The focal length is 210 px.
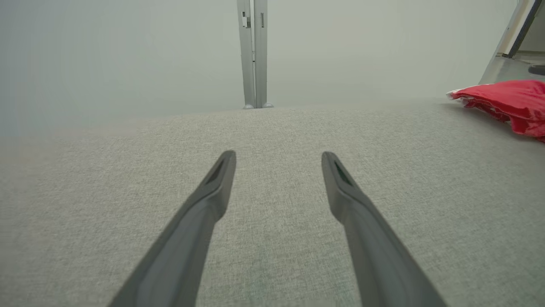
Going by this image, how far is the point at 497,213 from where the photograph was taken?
177mm

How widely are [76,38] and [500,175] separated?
85.2cm

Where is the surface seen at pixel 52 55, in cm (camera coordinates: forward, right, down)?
(49.8, -56.4, -23.1)

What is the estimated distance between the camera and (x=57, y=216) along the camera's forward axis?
0.563ft

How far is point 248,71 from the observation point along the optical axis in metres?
0.633

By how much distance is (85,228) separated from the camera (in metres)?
0.163

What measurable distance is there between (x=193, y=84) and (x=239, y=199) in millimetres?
533

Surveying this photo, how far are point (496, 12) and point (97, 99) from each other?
1352 millimetres

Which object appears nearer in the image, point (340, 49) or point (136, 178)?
point (136, 178)

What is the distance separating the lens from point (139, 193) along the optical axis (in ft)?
0.632

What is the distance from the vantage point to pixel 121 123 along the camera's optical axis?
31.8cm

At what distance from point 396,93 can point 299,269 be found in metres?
0.847

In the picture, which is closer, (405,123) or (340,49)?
(405,123)

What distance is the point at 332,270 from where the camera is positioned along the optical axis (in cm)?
14.0

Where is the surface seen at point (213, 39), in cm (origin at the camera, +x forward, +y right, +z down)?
(56.6, -16.0, -29.2)

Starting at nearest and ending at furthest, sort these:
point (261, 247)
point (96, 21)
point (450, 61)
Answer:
point (261, 247) < point (96, 21) < point (450, 61)

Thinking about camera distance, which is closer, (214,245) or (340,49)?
(214,245)

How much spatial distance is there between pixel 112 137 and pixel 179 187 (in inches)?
6.38

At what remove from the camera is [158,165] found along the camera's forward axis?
0.226 metres

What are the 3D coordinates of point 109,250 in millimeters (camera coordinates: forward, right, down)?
(149, -122, 78)

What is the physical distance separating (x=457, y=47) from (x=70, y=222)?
3.636 ft

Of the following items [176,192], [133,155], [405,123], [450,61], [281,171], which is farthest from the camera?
[450,61]

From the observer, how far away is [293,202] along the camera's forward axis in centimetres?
18.5
